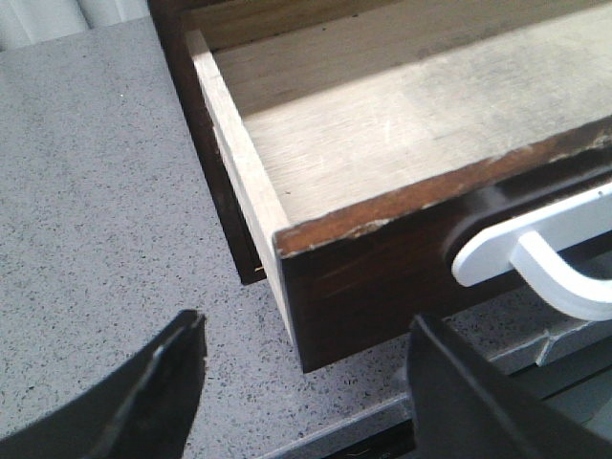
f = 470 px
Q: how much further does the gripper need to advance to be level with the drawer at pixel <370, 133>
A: 15 cm
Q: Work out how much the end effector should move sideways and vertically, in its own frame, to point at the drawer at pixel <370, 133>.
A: right 4 cm, up 2 cm
